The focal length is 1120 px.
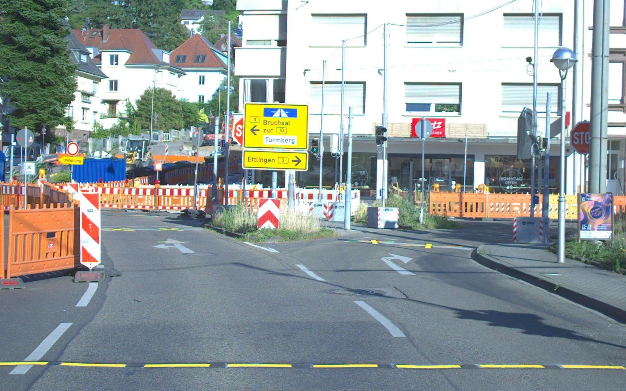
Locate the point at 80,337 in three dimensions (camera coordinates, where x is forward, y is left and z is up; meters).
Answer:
(10.47, 2.16, -1.36)

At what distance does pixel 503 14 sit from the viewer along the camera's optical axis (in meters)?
48.1

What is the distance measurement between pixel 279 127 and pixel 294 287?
44.8 ft

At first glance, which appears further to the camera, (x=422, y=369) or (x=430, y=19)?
(x=430, y=19)

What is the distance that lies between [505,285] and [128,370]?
874 centimetres

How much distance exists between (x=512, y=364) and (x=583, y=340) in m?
1.68

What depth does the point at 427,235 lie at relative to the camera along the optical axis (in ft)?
97.7

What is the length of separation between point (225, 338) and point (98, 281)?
19.2 ft

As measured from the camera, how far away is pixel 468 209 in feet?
139

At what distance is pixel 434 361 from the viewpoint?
9563mm

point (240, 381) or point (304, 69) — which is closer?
point (240, 381)

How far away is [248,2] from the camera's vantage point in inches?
2002

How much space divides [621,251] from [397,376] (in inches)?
492

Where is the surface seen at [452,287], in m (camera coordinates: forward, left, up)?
(15.84, -2.01, -1.36)

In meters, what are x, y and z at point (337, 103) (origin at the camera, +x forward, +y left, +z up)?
(49.70, -1.18, 3.90)

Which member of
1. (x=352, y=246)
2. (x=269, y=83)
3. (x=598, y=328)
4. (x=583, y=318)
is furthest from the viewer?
(x=269, y=83)

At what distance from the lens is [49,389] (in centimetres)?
799

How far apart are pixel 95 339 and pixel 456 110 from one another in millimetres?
39546

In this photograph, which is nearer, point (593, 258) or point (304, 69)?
point (593, 258)

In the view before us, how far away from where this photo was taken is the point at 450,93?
48.7 m

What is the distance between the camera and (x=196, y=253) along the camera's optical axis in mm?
22179

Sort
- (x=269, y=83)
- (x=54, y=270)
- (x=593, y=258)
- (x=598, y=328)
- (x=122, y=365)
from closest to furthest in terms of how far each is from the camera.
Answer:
(x=122, y=365), (x=598, y=328), (x=54, y=270), (x=593, y=258), (x=269, y=83)

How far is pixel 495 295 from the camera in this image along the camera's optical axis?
48.8 ft
